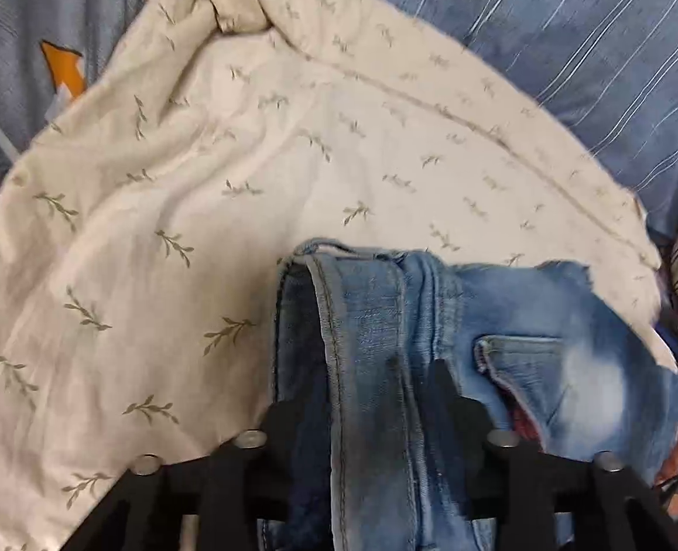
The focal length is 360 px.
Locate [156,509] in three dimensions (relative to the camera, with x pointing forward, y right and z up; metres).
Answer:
(0.054, -0.037, -0.046)

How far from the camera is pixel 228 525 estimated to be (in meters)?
0.050

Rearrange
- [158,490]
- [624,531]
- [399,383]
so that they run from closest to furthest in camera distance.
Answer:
[624,531] → [158,490] → [399,383]

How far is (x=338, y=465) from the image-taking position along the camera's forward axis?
3.64 inches

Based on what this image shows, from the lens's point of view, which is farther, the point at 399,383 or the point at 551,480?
the point at 399,383

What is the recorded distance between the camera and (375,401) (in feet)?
0.339

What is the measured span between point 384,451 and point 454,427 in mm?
29

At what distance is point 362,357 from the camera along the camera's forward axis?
0.351 ft

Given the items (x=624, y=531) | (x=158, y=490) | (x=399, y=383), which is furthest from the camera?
(x=399, y=383)

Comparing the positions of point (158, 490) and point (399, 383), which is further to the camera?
point (399, 383)

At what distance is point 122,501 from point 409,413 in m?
0.084

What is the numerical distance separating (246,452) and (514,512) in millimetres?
55

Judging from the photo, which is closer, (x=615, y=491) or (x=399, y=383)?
(x=615, y=491)

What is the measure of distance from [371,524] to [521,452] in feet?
0.169

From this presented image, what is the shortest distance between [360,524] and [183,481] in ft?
0.171

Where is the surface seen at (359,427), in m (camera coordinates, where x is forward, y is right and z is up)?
(0.098, 0.005, -0.044)

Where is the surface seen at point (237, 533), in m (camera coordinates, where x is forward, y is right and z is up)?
(0.049, -0.018, -0.044)

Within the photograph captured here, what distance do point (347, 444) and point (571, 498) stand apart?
0.203 feet

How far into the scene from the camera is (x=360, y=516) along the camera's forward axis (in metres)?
0.087

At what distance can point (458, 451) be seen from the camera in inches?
2.80

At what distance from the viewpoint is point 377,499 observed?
0.296ft

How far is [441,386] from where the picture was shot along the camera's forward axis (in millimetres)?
94

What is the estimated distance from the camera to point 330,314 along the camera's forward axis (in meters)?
0.108
